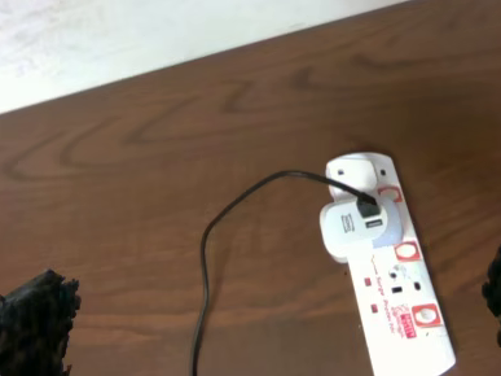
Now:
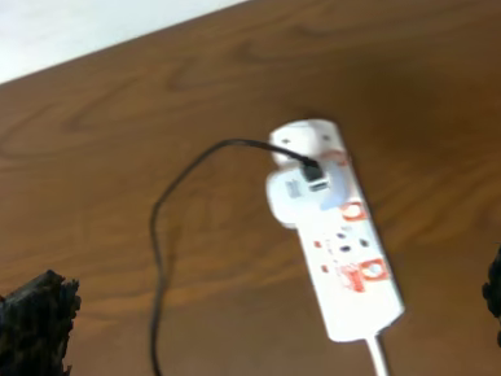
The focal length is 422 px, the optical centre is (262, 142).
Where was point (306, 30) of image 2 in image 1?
[367, 60]
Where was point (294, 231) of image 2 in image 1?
[344, 265]
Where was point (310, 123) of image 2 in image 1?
[366, 156]
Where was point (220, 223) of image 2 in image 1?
[269, 249]
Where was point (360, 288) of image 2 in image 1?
[411, 333]
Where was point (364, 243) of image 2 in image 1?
[417, 285]
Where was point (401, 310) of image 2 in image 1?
[453, 362]
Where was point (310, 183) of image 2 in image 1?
[365, 219]
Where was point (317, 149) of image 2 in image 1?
[374, 184]
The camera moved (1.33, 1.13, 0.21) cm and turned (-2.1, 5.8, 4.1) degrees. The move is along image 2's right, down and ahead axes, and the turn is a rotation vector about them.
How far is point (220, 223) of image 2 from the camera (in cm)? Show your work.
Same point in image 1: (269, 249)
Lens distortion: small
With the camera's turn undone = (269, 249) rotated by (2.1, -5.8, -4.1) degrees = (233, 234)
Shift in x = 233 - 220 = 13 px
Pixels from centre = 233 - 262 = -29 px
Depth = (focal length * move right - pixels from centre * move ahead) / shift = (422 * 1.33 - (-29) * 0.21) / 13 = (561.26 - (-6.09)) / 13 = 567.35 / 13 = 43.6 cm
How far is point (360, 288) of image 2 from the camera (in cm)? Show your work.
Same point in image 1: (411, 333)
Lens distortion: small
With the camera's turn undone = (411, 333) rotated by (2.1, -5.8, -4.1) degrees = (375, 300)
Shift in x = 375 - 360 = 15 px
Pixels from centre = 375 - 262 = 113 px
Depth = (focal length * move right - pixels from centre * move ahead) / shift = (422 * 1.33 - 113 * 0.21) / 15 = (561.26 - 23.73) / 15 = 537.53 / 15 = 35.8 cm
